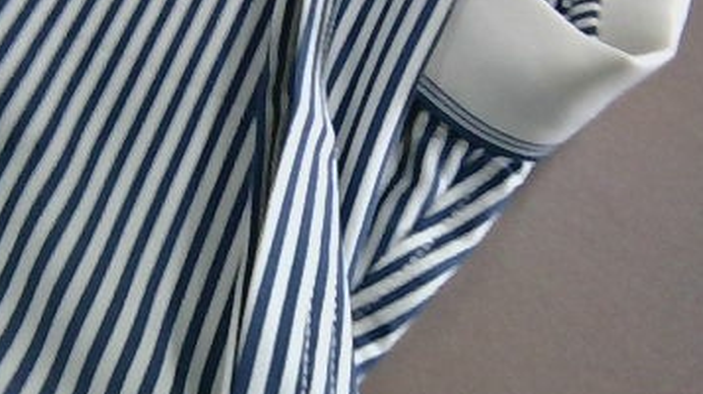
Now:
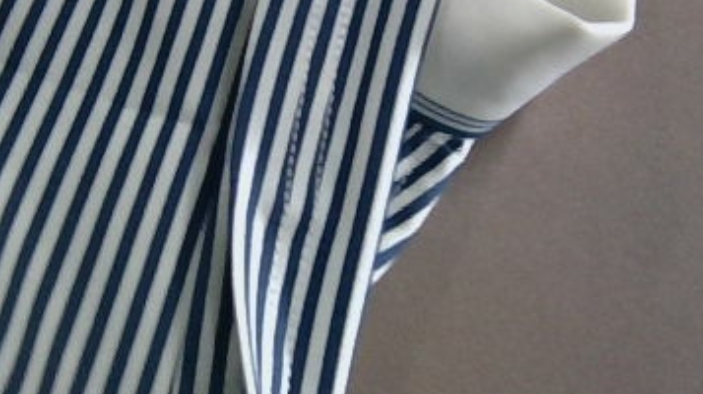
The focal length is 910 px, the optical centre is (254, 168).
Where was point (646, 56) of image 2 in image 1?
out of view
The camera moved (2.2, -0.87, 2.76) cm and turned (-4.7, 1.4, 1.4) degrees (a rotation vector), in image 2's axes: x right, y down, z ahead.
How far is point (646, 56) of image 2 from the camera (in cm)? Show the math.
Same point in image 1: out of view, so can't triangulate
Depth by eye ≈ 23.6 cm
